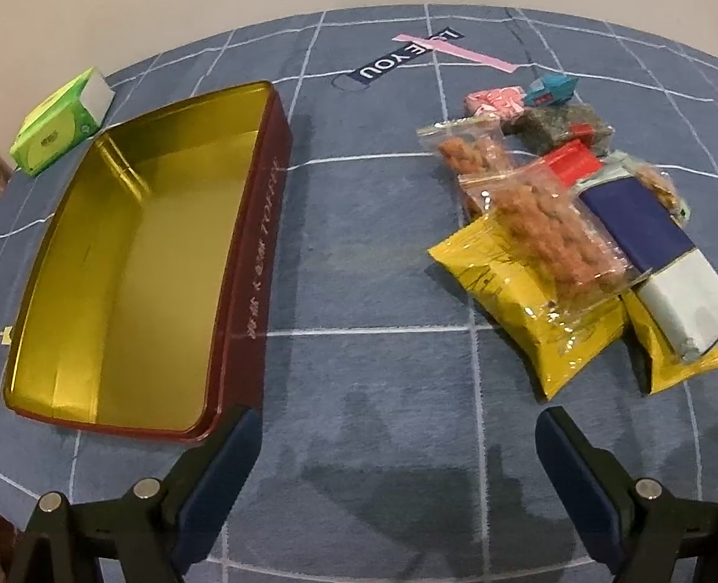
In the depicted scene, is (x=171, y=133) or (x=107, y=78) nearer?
(x=171, y=133)

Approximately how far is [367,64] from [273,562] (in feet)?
1.26

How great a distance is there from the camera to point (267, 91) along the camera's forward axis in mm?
245

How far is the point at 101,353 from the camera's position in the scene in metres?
0.22

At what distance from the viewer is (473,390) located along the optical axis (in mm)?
174

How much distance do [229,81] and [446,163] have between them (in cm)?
25.9

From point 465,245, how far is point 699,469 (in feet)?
0.61

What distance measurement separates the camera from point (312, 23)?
1.255 ft

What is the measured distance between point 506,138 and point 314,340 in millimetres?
194

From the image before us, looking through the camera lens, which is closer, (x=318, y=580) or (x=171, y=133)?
(x=318, y=580)

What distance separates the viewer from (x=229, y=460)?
0.283ft

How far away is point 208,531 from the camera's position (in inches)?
2.76

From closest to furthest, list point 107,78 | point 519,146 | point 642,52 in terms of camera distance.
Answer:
point 519,146 → point 642,52 → point 107,78

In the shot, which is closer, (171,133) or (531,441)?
(531,441)

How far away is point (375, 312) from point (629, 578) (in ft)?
0.56

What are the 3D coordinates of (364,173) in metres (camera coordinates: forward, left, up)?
(0.248, -0.003, 0.079)

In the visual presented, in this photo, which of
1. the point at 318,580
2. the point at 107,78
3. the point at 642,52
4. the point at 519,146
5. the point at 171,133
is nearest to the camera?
the point at 318,580

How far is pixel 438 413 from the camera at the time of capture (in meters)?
0.17

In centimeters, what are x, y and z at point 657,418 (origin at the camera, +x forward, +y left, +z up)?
(14.7, -15.4, -6.7)

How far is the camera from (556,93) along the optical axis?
21.5cm

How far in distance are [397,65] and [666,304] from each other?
0.30 metres

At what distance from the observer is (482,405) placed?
170mm

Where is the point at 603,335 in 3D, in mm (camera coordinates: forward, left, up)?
(165, -123, -22)
